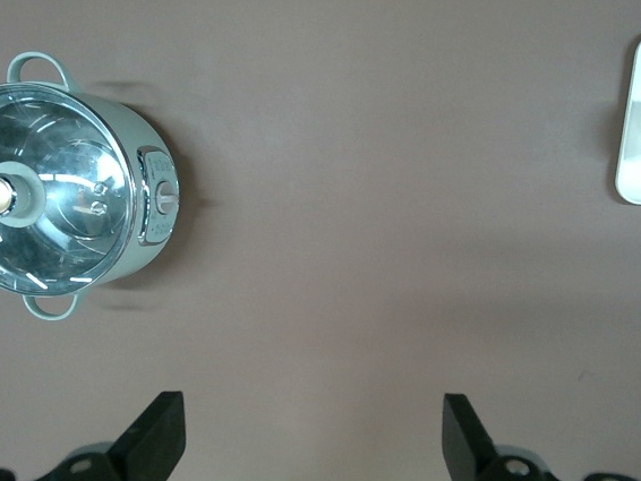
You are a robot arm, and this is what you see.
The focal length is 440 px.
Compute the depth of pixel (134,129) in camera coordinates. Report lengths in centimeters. 54.1 centimeters
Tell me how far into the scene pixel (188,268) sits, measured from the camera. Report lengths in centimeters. 64.5 centimeters
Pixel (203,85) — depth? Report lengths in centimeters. 60.7 centimeters
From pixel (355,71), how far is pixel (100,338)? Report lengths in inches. 21.3 inches
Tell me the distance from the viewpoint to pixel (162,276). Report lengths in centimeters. 65.1 centimeters
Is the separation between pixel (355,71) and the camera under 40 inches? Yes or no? yes
